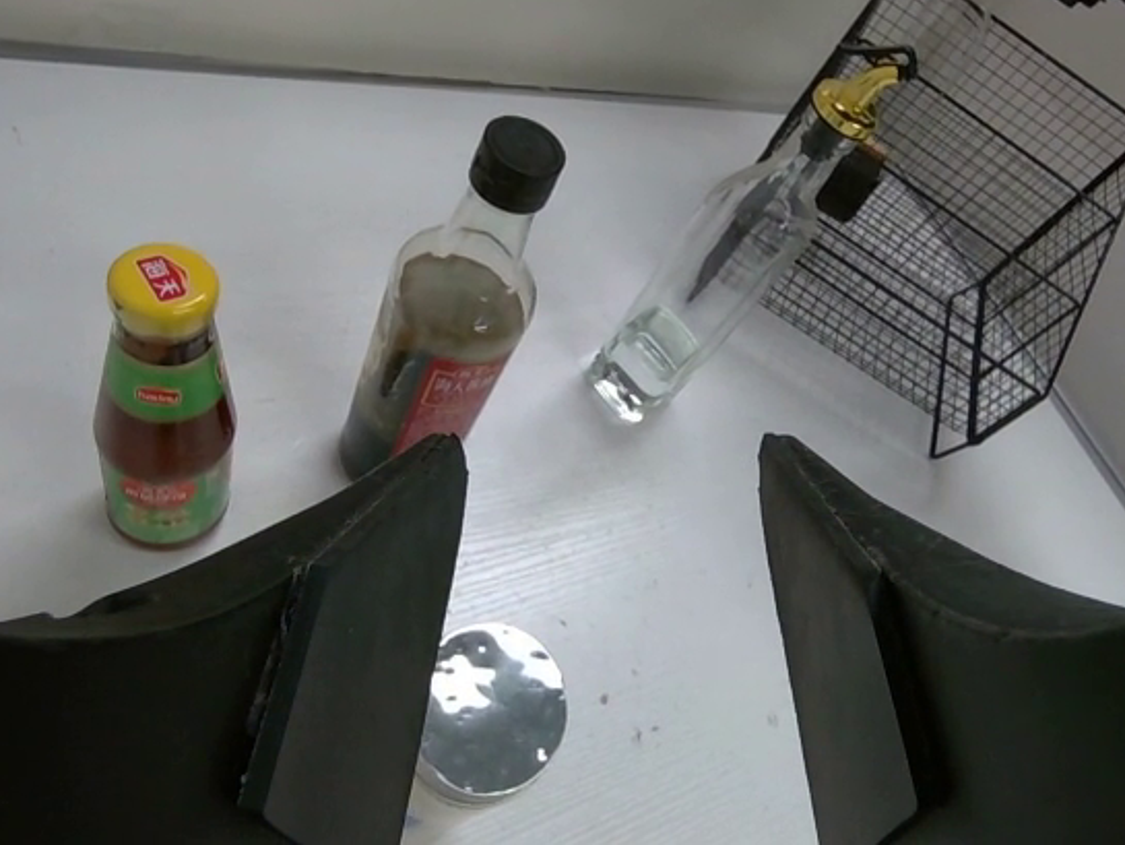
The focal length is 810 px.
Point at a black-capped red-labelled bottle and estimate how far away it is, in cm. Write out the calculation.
Pixel: (459, 298)
Edges: (388, 281), (525, 327)
Span in the image = √((525 − 388)² + (327 − 281)²) = 145 px
Actual span ≈ 6.1 cm
Depth = focal length × actual span ÷ span in the image = 810 × 6.1 ÷ 145 = 34.1 cm
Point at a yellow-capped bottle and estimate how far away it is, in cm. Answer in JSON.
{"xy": [166, 420], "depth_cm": 30.4}
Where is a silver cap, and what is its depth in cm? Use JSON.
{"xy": [496, 722], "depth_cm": 27.1}
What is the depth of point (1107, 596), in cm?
67.1
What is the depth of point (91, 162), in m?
0.493
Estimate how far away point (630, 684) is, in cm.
45.4
